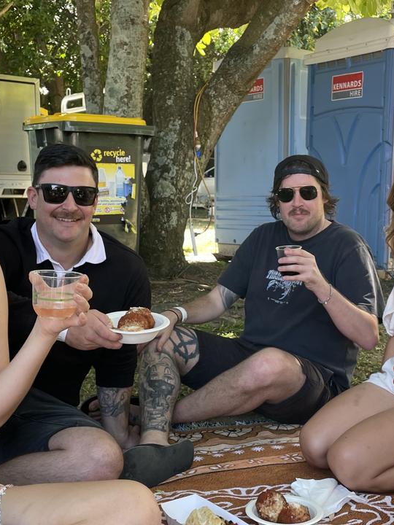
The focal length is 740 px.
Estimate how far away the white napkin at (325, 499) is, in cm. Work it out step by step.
Edges: (290, 484), (361, 499)
Physical span ≈ 30.8 cm
Apparent span = √((361 − 290)² + (499 − 484)²) = 73 px
Depth = focal length × physical span ÷ apparent span = 740 × 30.8 ÷ 73 = 312.2 cm
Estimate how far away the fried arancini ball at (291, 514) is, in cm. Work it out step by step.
Edges: (277, 517), (310, 517)
Physical span ≈ 12.5 cm
Apparent span = 310 − 277 = 33 px
Depth = focal length × physical span ÷ apparent span = 740 × 12.5 ÷ 33 = 280.3 cm
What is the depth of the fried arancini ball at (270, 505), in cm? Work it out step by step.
Edges: (270, 489), (270, 521)
Physical span ≈ 12.0 cm
Apparent span = 521 − 489 = 32 px
Depth = focal length × physical span ÷ apparent span = 740 × 12.0 ÷ 32 = 277.5 cm
